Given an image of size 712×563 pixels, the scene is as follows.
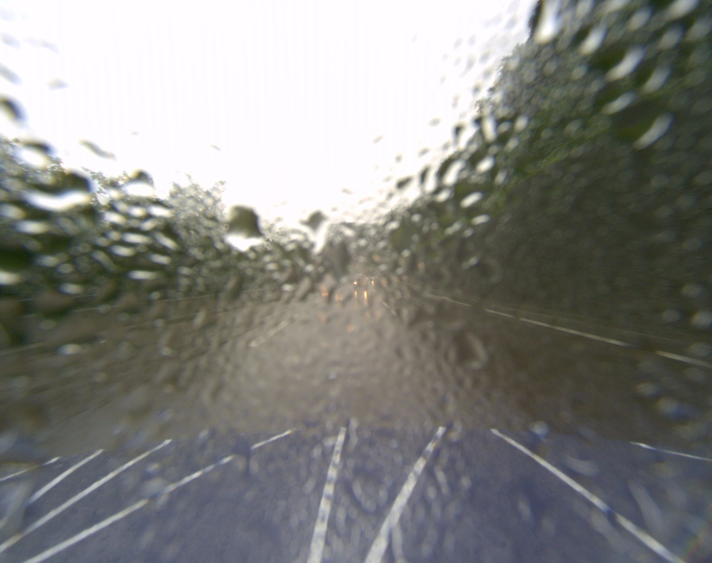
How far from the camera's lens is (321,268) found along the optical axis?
57.1m

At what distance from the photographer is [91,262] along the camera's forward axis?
16.7 m

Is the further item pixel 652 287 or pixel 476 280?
pixel 476 280

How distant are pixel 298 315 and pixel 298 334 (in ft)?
14.5

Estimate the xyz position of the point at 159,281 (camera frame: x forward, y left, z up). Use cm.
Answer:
(1442, 999, -2)

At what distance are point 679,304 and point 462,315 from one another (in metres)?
5.62

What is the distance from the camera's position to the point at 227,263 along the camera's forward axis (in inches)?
1085

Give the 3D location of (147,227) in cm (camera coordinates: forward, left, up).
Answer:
(1573, 1162, 299)

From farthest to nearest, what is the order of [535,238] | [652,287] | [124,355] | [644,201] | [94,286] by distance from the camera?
[94,286] → [535,238] → [644,201] → [652,287] → [124,355]

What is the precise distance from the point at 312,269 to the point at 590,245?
1903 inches

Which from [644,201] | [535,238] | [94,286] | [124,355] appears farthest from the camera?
[94,286]

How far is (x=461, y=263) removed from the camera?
71.8 feet

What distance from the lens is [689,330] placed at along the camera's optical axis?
21.3ft

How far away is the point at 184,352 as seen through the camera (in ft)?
22.3

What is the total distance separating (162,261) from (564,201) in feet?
61.8

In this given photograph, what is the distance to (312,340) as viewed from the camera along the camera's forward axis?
7590 millimetres

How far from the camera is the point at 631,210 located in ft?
28.4

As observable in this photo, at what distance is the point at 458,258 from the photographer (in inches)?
903

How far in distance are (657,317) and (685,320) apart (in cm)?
58

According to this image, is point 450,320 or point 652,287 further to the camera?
point 450,320

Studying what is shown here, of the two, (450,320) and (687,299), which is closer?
(687,299)

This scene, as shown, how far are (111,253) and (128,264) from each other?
1527mm

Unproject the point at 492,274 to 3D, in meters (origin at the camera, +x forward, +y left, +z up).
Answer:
(16.27, -7.40, 0.40)
